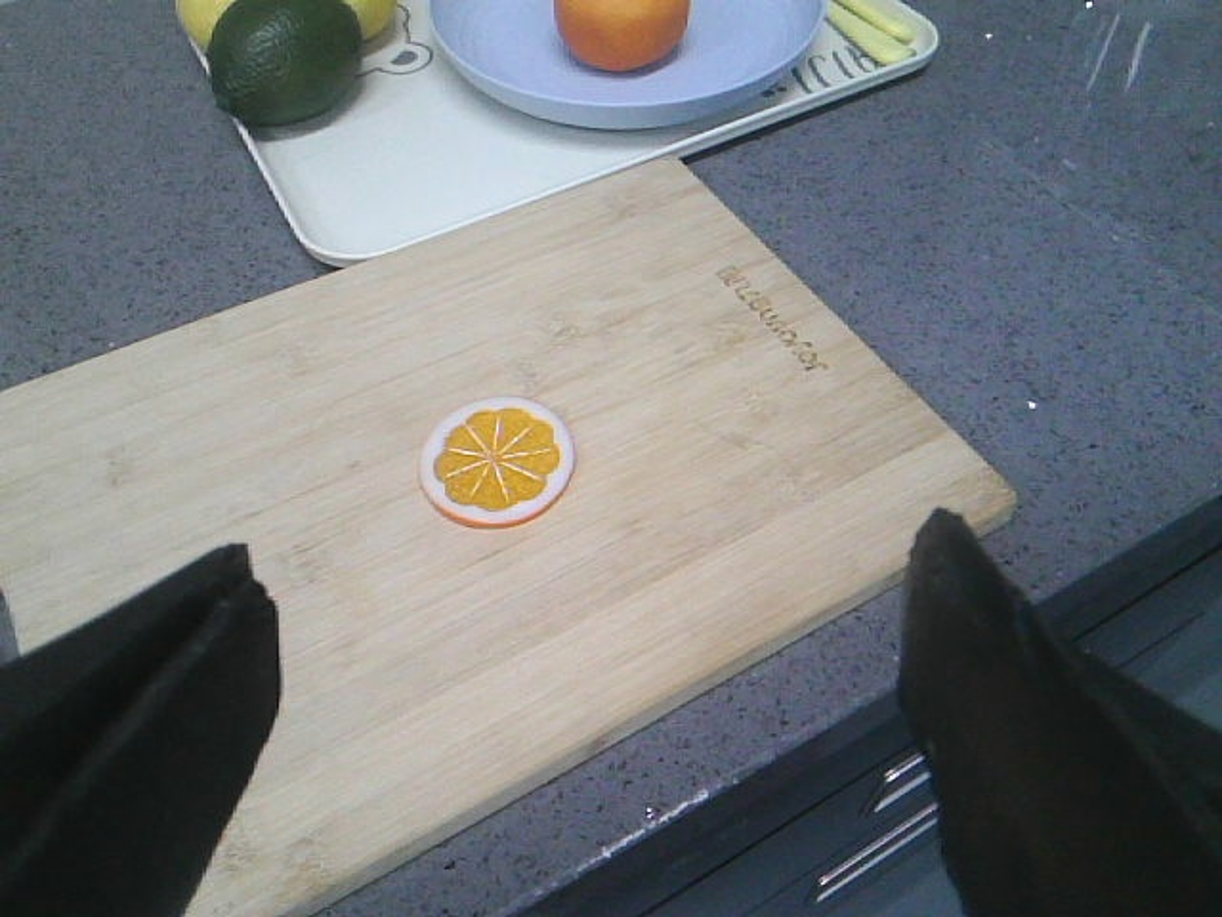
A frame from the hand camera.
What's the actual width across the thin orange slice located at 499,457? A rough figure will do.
6 cm.

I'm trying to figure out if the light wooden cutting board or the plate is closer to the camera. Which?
The light wooden cutting board.

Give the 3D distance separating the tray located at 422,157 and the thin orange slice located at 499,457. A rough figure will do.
22 cm.

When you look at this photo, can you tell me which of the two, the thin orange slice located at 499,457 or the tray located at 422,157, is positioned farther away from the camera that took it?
The tray.

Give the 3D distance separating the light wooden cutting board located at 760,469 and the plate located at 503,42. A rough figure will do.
35 cm.

